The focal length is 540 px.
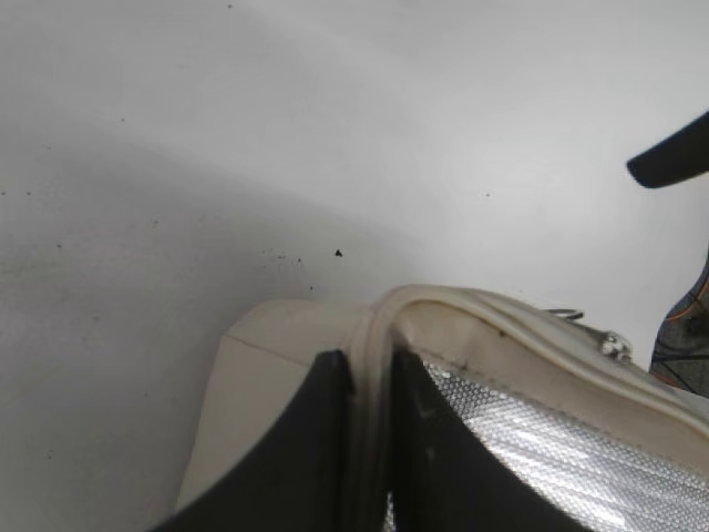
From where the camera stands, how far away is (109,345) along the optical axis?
0.745 ft

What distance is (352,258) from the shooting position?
0.867 ft

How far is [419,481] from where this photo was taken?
7.4 cm

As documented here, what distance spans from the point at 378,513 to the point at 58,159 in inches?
7.84

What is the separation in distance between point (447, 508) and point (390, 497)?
43 mm

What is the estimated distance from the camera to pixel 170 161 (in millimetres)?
242

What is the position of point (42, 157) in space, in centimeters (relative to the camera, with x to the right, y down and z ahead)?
(-12.9, -3.7, 22.7)

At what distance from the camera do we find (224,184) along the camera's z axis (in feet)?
0.815

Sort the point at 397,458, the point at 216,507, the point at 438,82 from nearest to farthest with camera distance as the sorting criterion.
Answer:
the point at 216,507 → the point at 397,458 → the point at 438,82

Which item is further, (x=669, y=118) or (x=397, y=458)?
(x=669, y=118)

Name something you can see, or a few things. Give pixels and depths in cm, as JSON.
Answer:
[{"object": "cream piping", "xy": [374, 371], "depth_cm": 10.9}]

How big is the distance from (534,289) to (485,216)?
0.160ft

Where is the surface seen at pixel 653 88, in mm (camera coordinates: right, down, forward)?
(183, -98, 339)

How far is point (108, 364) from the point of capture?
8.91 inches

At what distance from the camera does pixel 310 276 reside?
0.257 meters

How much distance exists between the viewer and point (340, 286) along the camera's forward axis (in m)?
0.261

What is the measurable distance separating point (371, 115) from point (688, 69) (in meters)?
0.222
